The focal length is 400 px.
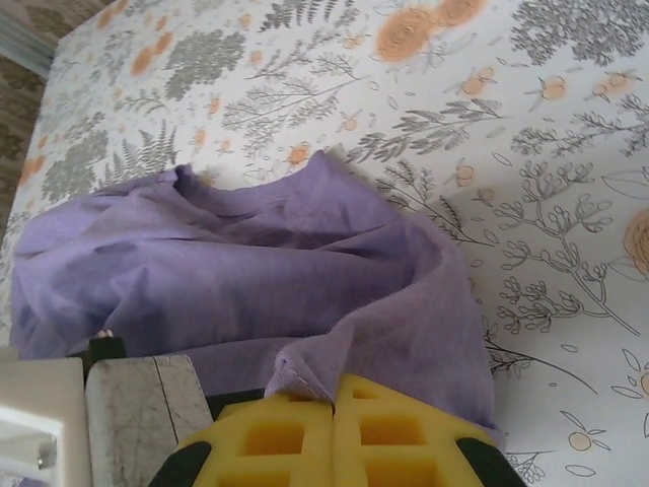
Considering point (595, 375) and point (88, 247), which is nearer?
point (595, 375)

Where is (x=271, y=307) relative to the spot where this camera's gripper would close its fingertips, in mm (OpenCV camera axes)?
(-37, 6, 161)

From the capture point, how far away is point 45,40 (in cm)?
70.3

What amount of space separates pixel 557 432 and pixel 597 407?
0.86 inches

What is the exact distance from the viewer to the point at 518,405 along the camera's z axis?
7.76 inches

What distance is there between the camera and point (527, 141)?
0.749ft

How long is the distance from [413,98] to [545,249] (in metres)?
0.136

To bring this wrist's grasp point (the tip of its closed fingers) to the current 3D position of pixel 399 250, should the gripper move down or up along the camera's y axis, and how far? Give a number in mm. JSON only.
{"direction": "up", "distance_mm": 32}

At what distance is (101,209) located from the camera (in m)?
0.330

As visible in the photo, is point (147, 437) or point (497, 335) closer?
point (147, 437)

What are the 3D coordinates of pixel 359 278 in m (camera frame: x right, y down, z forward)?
(0.019, 0.021, 0.235)

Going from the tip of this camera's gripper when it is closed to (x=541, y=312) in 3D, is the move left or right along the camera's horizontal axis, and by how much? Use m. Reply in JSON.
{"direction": "right", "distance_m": 0.109}

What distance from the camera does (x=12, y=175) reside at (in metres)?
0.672

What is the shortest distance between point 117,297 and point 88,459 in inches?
10.44

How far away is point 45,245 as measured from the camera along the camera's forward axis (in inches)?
13.28

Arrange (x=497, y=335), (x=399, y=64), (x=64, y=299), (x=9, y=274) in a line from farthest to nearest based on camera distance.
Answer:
(x=9, y=274) → (x=64, y=299) → (x=399, y=64) → (x=497, y=335)

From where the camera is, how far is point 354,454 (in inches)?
2.35

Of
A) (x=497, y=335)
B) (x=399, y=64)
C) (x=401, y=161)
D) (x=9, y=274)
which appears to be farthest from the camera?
(x=9, y=274)

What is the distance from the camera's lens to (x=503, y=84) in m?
0.244

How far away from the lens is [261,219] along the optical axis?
29.5 cm

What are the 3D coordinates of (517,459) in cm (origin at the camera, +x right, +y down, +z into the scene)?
(9.3, 10.6, 19.2)

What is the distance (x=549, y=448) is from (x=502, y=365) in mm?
41

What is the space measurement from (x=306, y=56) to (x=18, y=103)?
639 mm

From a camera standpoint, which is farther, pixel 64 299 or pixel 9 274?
pixel 9 274

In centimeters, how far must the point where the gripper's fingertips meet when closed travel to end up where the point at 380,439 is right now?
2.3

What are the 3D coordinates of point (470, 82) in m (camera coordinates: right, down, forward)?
(0.093, -0.105, 0.257)

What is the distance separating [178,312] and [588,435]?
25.6cm
